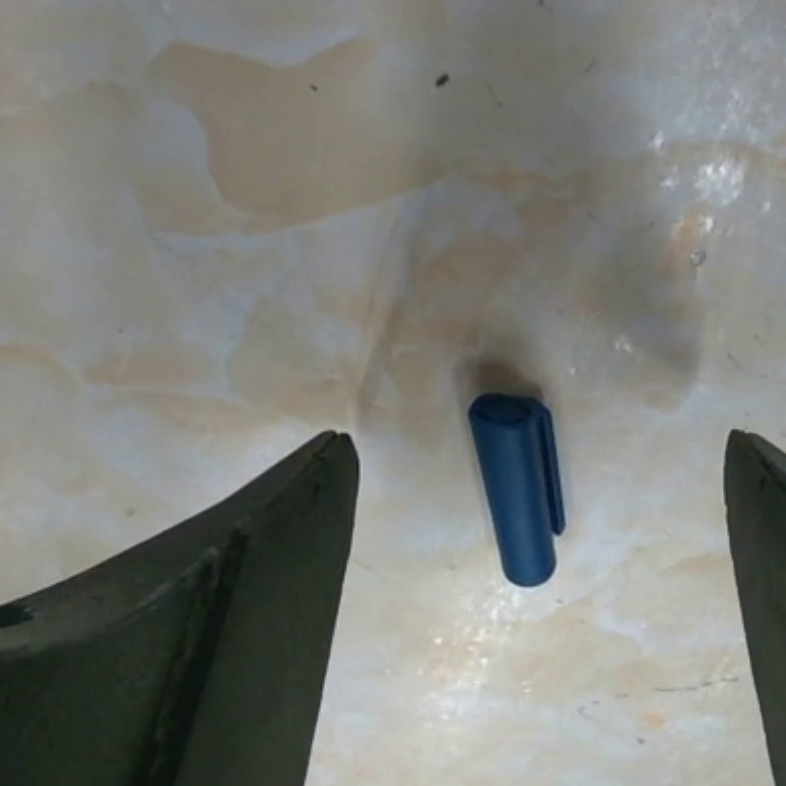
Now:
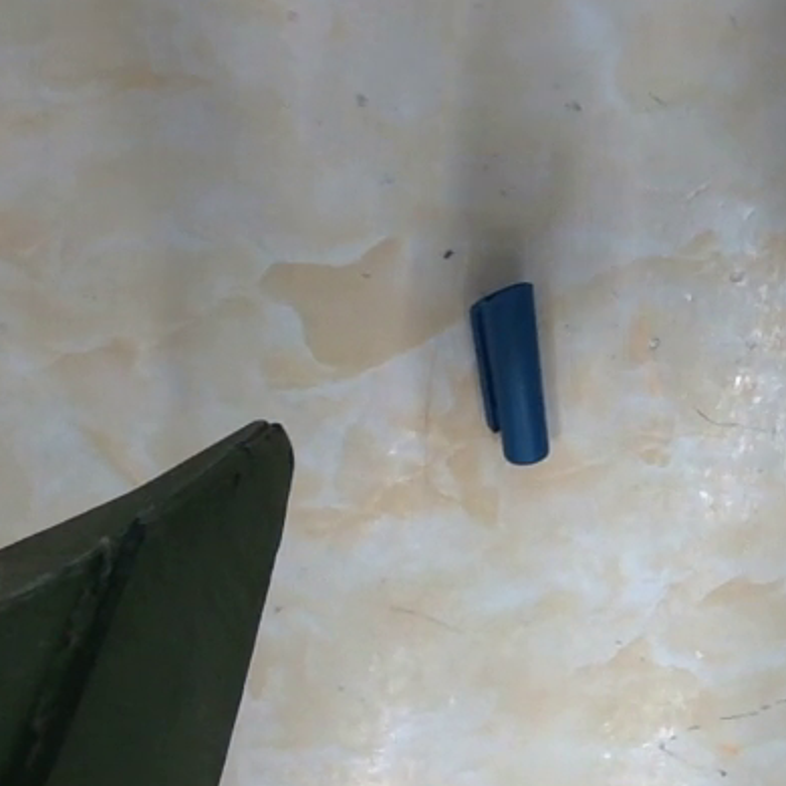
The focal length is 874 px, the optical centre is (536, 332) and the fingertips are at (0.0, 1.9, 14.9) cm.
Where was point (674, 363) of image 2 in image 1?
[717, 289]
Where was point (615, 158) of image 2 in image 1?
out of view
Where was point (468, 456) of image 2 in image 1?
[417, 362]
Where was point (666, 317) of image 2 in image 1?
[724, 227]
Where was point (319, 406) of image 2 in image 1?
[217, 263]
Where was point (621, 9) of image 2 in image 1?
out of view
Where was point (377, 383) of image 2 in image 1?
[308, 247]
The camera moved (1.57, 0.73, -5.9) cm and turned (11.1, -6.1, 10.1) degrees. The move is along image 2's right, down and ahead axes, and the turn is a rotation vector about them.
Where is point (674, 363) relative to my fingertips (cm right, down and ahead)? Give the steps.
In image 1: (717, 289)
Lens distortion: small
With the camera's turn undone = (717, 289) rotated by (-11.1, 6.1, -10.1) degrees = (822, 419)
Disparity in x = 822 − 674 = 148 px
Pixels from centre = 822 − 536 = 286 px
Depth = (focal length × move right − pixels from centre × move ahead) / disparity = (874 × 1.57 − 286 × (-5.9)) / 148 = (1372.18 − (-1687.4)) / 148 = 3059.58 / 148 = 20.7 cm
Right of the camera = (x − centre x) × depth / focal length = (674 − 536) × 20.7 / 874 = 3.3 cm
Down from the camera = (y − centre y) × depth / focal length = (363 − 332) × 20.7 / 874 = 0.7 cm
Offset = (right, down, depth) − fingertips = (3.3, 0.7, 20.7) − (0.0, 1.9, 14.9) = (3.3, -1.2, 5.8) cm
Between the fingers? no
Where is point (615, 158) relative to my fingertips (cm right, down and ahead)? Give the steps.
In image 1: out of view, so can't triangulate
Depth ≈ 19.0 cm
Right of the camera = (x − centre x) × depth / focal length = (615 − 536) × 19.0 / 874 = 1.7 cm
Down from the camera = (y − centre y) × depth / focal length = (158 − 332) × 19.0 / 874 = -3.8 cm
Offset = (right, down, depth) − fingertips = (1.7, -3.8, 19.0) − (0.0, 1.9, 14.9) = (1.7, -5.7, 4.1) cm
Between the fingers? no
